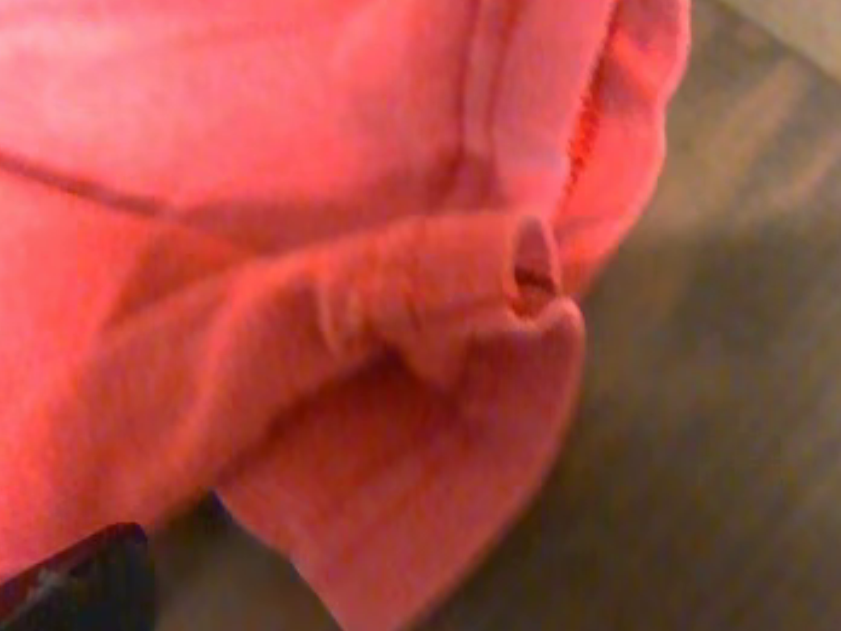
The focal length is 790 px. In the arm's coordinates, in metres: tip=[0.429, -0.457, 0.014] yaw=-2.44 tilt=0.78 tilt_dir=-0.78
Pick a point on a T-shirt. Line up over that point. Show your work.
T-shirt: pixel (182, 281)
Where the gripper would land: (546, 586)
Error right in the picture ~ -0.058 m
Error up in the picture ~ 0.045 m
Picture right, in the arm's axes = (cos(yaw), sin(yaw)) = (cos(-2.44), sin(-2.44)) = (-0.764, -0.645)
Picture up, in the arm's axes = (-sin(yaw), cos(yaw)) = (0.645, -0.764)
Move = error right * picture right + error up * picture up = -0.058 * (-0.764, -0.645) + 0.045 * (0.645, -0.764) = (0.073, 0.003) m
New position = tip + move = (0.429, -0.457) + (0.073, 0.003) = (0.502, -0.454) m
Distance to move = sqrt(0.073**2 + 0.003**2) = 0.073 m
Already lined up (within 0.02 m)? 0.073 >= 0.02, so no
